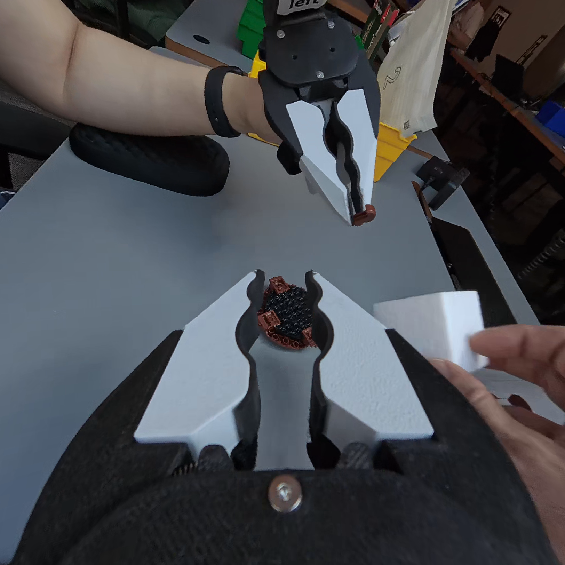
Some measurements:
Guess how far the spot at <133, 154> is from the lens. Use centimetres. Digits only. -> 35.6
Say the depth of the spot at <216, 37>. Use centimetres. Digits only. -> 70.5
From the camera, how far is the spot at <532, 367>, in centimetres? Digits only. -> 13.5
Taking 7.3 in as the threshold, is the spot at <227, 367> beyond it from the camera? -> No.
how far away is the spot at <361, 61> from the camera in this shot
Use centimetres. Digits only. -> 22.9
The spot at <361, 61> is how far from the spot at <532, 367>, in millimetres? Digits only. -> 243
